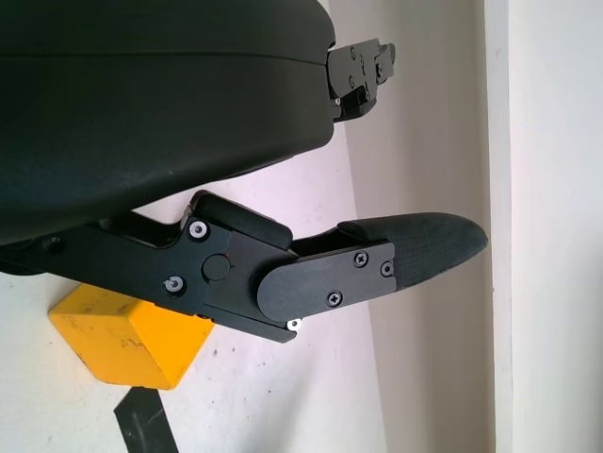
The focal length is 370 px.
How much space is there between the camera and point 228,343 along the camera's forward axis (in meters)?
0.28

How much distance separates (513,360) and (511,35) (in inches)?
22.22

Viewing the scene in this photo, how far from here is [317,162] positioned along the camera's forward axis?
0.44 m

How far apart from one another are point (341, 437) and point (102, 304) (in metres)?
0.49

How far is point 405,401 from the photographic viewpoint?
784 mm

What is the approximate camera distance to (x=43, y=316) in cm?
14.9

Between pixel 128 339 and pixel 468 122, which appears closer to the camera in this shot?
pixel 128 339

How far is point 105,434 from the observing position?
0.575 feet

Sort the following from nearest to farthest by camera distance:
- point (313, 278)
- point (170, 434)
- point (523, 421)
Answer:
point (313, 278) → point (170, 434) → point (523, 421)

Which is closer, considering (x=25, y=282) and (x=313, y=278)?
(x=313, y=278)

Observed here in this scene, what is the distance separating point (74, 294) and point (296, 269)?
122 mm

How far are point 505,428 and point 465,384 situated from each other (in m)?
0.11

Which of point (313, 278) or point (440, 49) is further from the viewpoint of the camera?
point (440, 49)

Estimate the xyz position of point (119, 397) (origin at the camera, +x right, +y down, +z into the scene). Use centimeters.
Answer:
(-9.1, 8.7, 18.3)

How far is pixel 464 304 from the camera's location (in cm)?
65.0

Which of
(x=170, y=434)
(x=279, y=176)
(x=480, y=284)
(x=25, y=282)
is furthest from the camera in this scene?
(x=480, y=284)

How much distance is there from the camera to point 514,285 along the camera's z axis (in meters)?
0.62

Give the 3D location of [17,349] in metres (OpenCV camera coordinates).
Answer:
(-0.109, 0.048, 0.140)

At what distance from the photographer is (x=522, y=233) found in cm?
58.1

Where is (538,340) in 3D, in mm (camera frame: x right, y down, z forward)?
(431, 212, 664)

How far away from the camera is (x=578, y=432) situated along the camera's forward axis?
0.74 meters

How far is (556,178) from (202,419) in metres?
0.56

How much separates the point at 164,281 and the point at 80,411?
0.427ft
